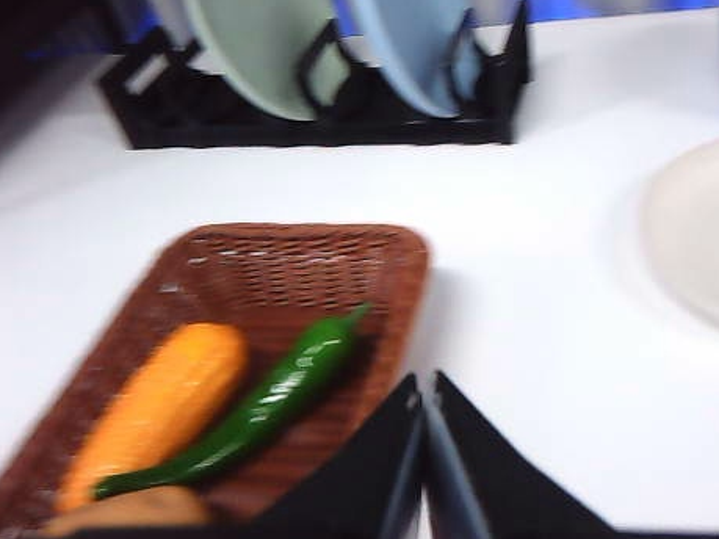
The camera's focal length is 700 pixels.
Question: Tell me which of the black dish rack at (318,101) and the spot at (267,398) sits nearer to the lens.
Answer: The spot at (267,398), I think.

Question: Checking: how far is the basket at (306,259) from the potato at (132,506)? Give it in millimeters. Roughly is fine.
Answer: roughly 192 mm

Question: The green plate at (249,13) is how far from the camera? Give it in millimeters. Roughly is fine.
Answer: I'd say 650 mm.

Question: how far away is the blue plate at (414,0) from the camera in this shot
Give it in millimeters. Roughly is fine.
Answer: About 624 mm from the camera.

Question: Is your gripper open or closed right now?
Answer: My gripper looks closed, with its finger tips together.

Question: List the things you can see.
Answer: Brown basket, green pepper, orange corn-like item, tan rounded item, black rack, green plate, blue plate, whitish dish

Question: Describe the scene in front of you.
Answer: On a white surface there is a brown woven basket holding an orange corn-like item, a shiny green pepper and a tan, rounded item. Behind it, a black rack holds a pale green plate and a light blue plate. A whitish round dish is partly visible at the right edge, and my gripper's dark fingers are at the bottom.

